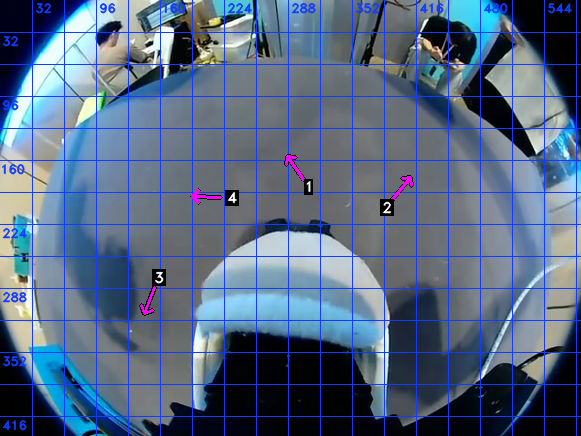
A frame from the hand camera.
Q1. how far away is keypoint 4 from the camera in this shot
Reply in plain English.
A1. Around 16.4 cm.

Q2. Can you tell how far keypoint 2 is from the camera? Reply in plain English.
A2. 16.0 cm or so.

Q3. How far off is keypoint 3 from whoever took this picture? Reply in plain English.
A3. I'd say 13.9 cm.

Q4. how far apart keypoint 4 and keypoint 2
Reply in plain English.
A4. I get 21.3 cm.

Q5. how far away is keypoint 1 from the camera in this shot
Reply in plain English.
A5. 16.9 cm, roughly.

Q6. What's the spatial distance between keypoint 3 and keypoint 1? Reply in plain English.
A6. That's roughly 21.4 cm.

